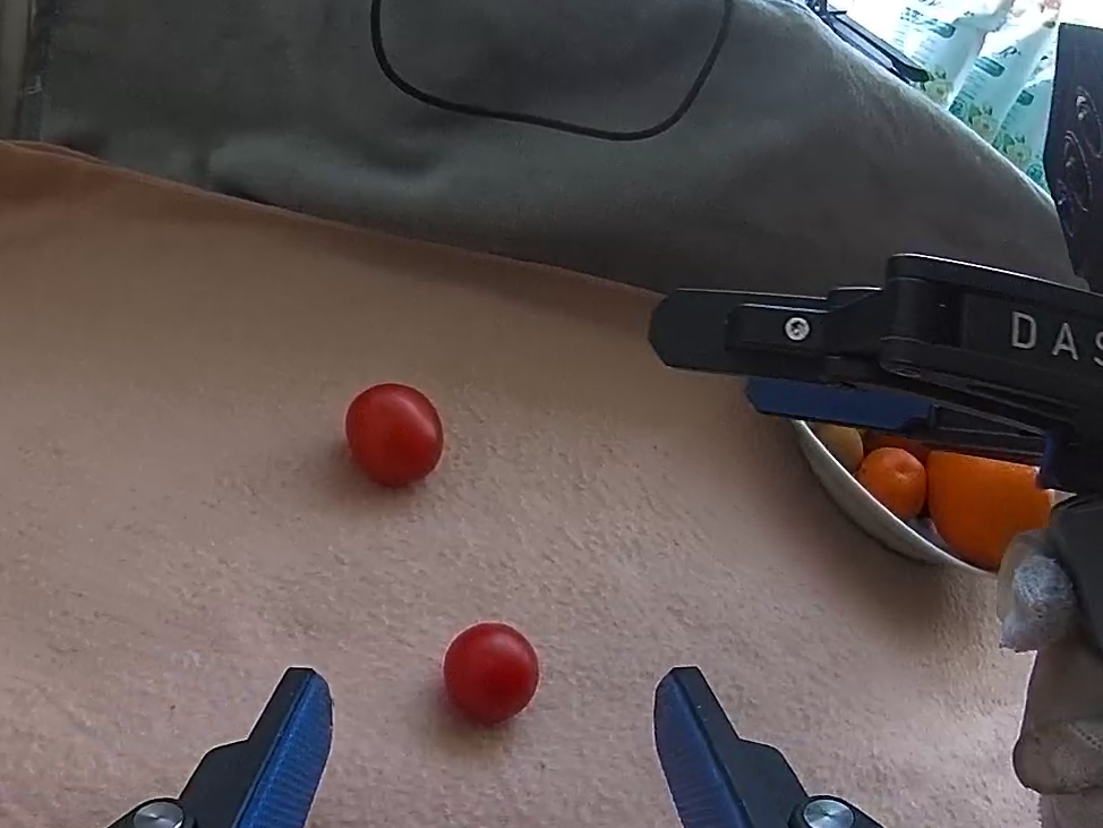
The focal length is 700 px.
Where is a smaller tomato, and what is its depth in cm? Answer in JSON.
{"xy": [391, 426], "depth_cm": 21.1}
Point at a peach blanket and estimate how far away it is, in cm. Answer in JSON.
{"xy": [13, 543], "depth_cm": 15.8}
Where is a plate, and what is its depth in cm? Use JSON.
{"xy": [894, 532], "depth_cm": 26.1}
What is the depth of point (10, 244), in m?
0.245
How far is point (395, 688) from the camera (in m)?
0.170
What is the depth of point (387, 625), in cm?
18.4
